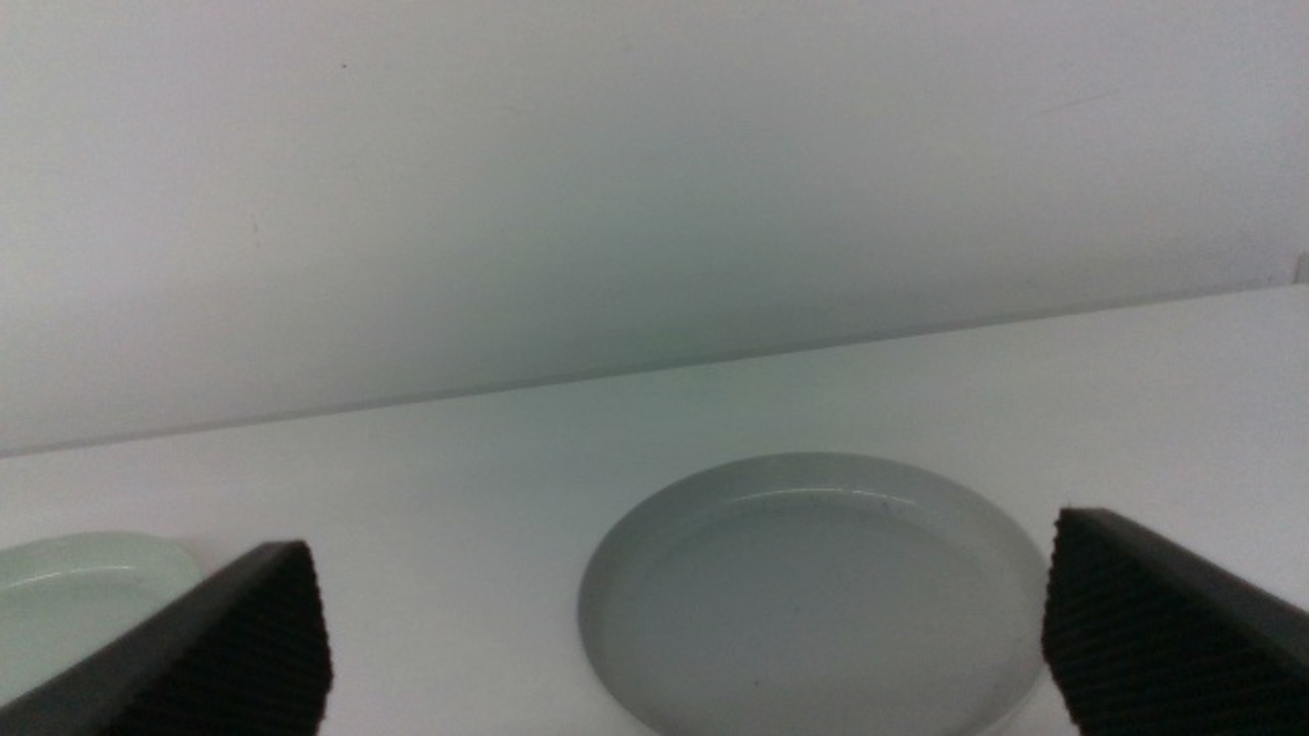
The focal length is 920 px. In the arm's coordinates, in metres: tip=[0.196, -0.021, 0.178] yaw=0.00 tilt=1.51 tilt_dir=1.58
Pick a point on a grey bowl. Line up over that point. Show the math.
Grey bowl: pixel (821, 583)
Spot straight below the gripper: below the picture
Gap right in the picture ≈ 0.050 m
Gap up in the picture ≈ 0.241 m
Picture right, in the arm's axes = (cos(yaw), sin(yaw)) = (cos(0.00), sin(0.00)) = (1.000, 0.000)
Picture up, in the arm's axes = (-sin(yaw), cos(yaw)) = (0.000, 1.000)
Move = gap right * picture right + gap up * picture up = 0.050 * (1.000, 0.000) + 0.241 * (0.000, 1.000) = (0.050, 0.241) m
New position = tip + move = (0.196, -0.021) + (0.050, 0.241) = (0.246, 0.220) m
Length of the move = sqrt(0.050^2 + 0.241^2) = 0.246 m
Lined up already (within 0.02 m)? 0.246 >= 0.02, so no
